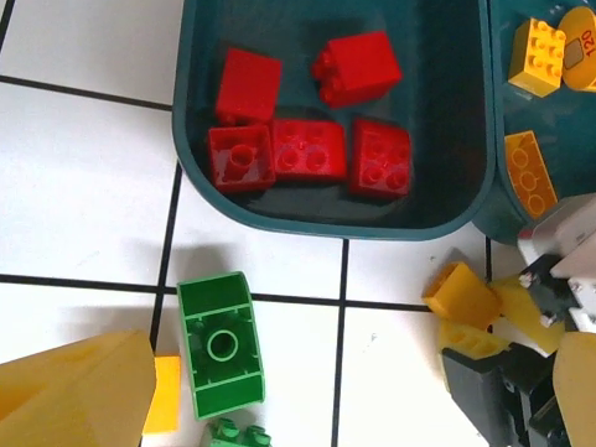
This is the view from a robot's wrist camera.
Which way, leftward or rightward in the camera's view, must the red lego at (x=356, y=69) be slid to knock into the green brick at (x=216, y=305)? leftward
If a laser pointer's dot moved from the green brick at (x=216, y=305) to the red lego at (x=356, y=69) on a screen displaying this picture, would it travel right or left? right
